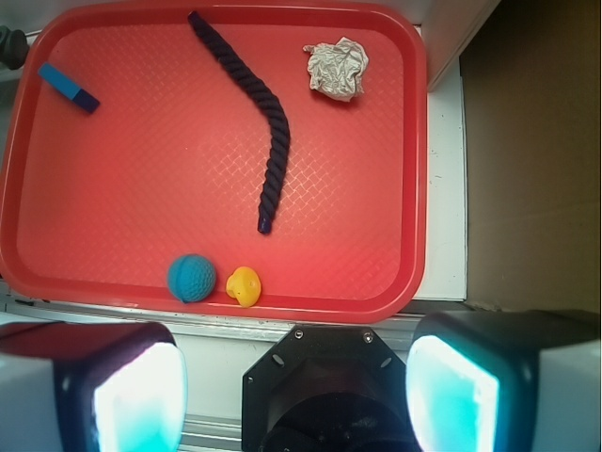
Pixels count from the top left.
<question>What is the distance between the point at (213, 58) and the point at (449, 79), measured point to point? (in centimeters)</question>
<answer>25.8 cm</answer>
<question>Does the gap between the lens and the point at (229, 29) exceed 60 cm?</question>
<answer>No</answer>
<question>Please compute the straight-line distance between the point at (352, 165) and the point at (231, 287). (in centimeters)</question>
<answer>16.8 cm</answer>
